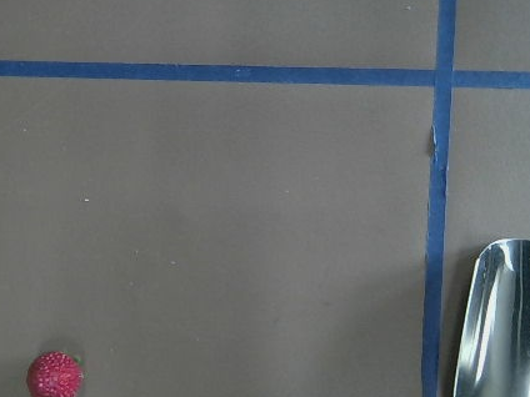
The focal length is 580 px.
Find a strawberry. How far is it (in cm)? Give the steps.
Pixel: (55, 375)
Opposite edges: (29, 371), (79, 387)
Apparent size = sqrt((79 - 29)**2 + (387 - 371)**2) = 52 px
Real size ~ 3.0 cm
Depth = focal length * real size / apparent size = 580 * 3.0 / 52 = 33.5 cm
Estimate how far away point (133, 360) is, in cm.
35.8
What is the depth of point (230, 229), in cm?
35.3
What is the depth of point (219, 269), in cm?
35.4
